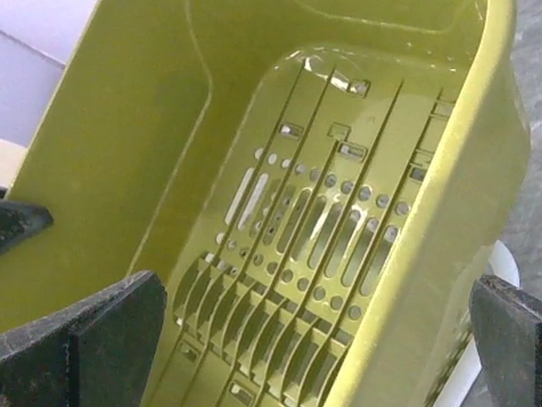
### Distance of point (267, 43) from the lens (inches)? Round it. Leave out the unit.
17

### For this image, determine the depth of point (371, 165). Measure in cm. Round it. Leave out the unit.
37

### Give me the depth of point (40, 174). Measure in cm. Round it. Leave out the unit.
36

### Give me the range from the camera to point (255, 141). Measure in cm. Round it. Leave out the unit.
45

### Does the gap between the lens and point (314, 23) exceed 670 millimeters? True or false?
false

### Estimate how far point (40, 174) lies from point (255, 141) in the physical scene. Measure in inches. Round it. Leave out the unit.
6

